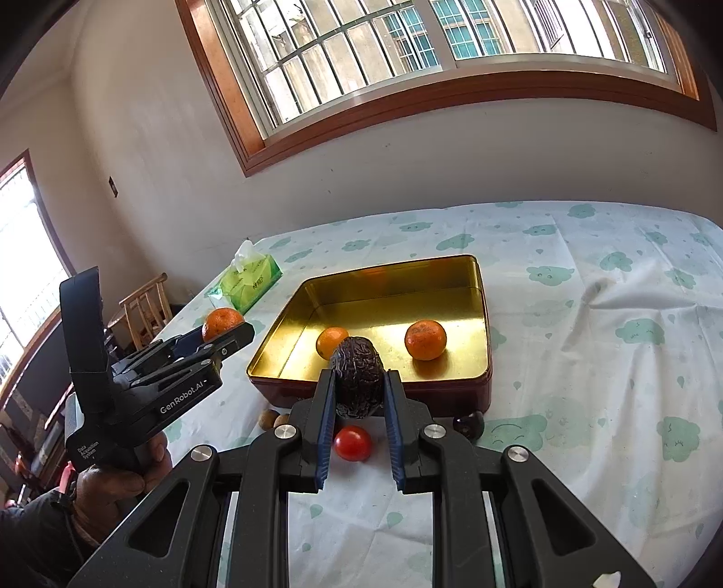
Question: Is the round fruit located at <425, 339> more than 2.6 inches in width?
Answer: No

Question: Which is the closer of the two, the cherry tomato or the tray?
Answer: cherry tomato

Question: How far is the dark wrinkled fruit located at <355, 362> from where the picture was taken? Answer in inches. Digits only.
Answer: 4.6

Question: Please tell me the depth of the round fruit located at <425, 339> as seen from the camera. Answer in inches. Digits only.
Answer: 10.1

